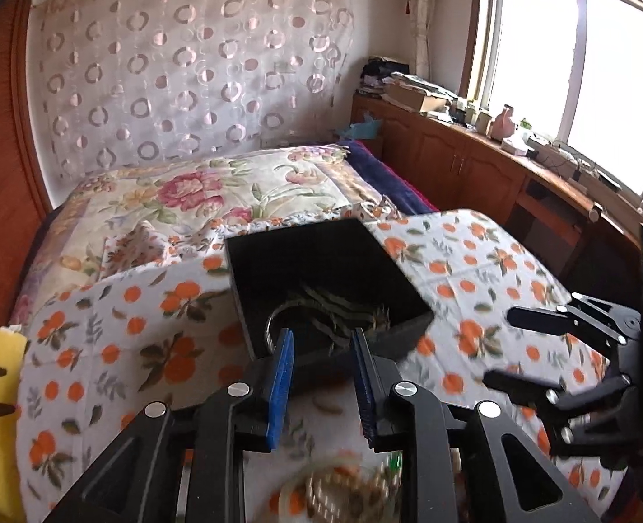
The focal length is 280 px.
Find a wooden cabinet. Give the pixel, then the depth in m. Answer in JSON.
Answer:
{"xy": [481, 163], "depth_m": 1.189}

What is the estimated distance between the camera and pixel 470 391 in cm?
19.1

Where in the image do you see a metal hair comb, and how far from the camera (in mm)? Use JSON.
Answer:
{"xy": [344, 313], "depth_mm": 244}

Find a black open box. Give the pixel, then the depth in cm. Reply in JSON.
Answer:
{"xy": [323, 271], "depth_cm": 27.4}

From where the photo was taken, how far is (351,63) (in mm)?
1763

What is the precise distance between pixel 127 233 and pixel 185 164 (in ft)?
1.793

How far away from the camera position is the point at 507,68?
1.212 m

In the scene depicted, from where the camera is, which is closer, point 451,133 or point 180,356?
point 180,356

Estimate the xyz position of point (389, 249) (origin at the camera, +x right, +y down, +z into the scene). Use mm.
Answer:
(81, -14, 324)

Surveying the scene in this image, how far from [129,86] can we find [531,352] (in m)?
2.171

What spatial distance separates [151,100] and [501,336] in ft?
6.817

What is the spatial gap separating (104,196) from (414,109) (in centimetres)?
175.1

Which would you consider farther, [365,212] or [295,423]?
[365,212]

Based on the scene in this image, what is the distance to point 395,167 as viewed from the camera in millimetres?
1797

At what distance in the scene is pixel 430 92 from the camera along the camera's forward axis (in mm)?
1380

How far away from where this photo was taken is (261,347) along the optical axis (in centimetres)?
20.4

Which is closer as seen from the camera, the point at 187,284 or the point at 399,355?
the point at 399,355

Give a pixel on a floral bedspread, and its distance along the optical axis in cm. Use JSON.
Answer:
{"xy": [215, 190], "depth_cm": 95.5}

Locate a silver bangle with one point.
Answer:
(278, 322)

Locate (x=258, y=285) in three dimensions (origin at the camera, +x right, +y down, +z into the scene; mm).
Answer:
(-59, 23, 257)

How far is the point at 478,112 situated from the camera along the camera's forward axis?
4.527 feet

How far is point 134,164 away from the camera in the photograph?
5.153 feet
